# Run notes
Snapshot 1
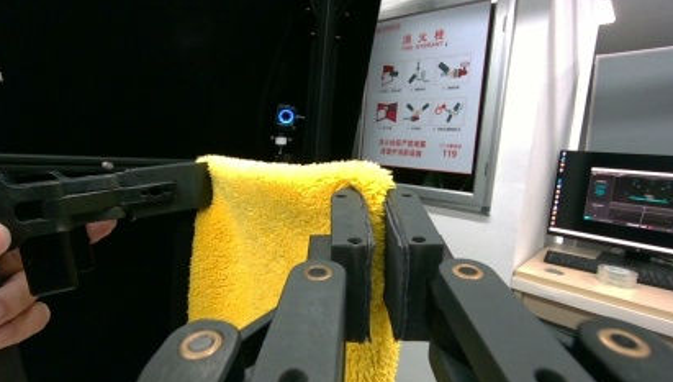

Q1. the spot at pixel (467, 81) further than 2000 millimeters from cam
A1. No.

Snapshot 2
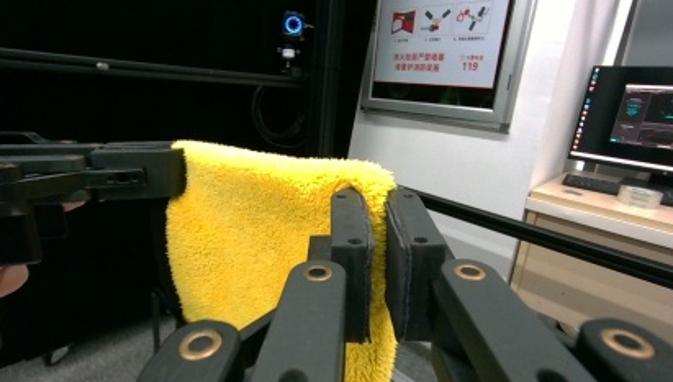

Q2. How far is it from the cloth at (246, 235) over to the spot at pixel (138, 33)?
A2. Approximately 1036 millimeters.

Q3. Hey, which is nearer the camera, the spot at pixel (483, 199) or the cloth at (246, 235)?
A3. The cloth at (246, 235).

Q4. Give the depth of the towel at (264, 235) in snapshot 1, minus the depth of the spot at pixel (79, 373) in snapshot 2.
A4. -1050 millimeters.

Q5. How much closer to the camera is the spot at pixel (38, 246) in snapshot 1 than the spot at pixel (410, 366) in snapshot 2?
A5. 1219 millimeters.

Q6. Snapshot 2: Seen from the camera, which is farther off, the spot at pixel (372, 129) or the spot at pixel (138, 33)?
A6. The spot at pixel (372, 129).

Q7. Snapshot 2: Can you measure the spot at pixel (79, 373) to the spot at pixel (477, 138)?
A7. Approximately 1605 millimeters.

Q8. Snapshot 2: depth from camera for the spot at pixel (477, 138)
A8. Approximately 1249 millimeters.

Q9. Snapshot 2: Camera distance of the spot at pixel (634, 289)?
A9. Approximately 1034 millimeters.

